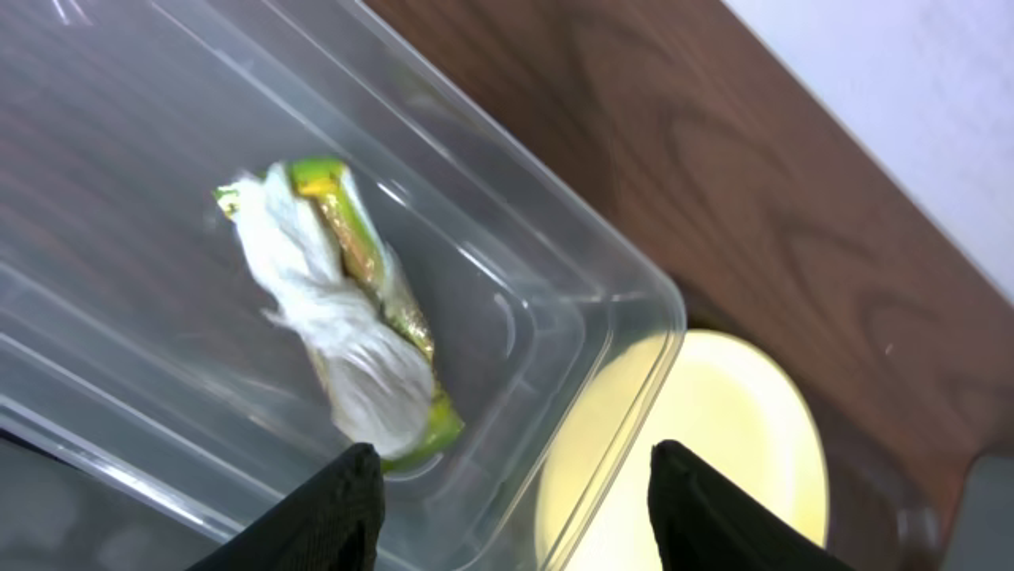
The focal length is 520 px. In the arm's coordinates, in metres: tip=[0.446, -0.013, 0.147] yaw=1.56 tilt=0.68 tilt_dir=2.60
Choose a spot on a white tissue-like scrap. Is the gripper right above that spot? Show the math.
White tissue-like scrap: at (377, 375)
Where the gripper would land: (392, 402)
Offset right in the image ≈ -0.006 m
Offset up in the image ≈ 0.011 m
Image right, in the arm's axes = (cos(yaw), sin(yaw)) = (cos(1.56), sin(1.56)) = (0.011, 1.000)
Image up, in the arm's axes = (-sin(yaw), cos(yaw)) = (-1.000, 0.011)
Move = offset right * image right + offset up * image up = -0.006 * (0.011, 1.000) + 0.011 * (-1.000, 0.011) = (-0.011, -0.006) m
New position = tip + move = (0.446, -0.013) + (-0.011, -0.006) = (0.435, -0.019) m
Length of the move = sqrt((-0.011)^2 + (-0.006)^2) = 0.013 m
Lined up (within 0.02 m)? 0.013 < 0.02, so yes
